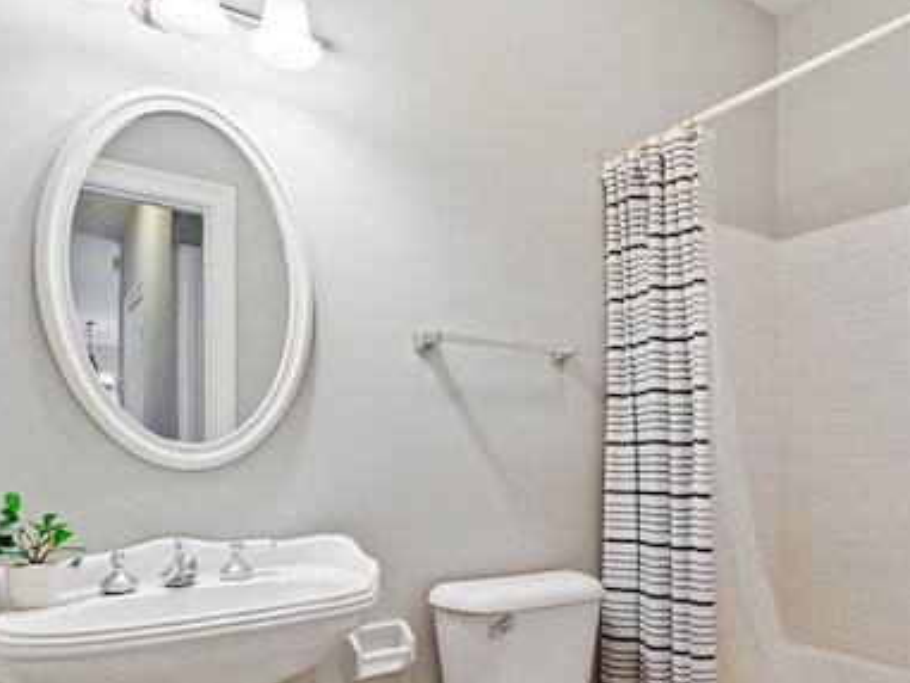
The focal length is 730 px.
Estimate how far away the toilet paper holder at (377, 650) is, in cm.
172.9
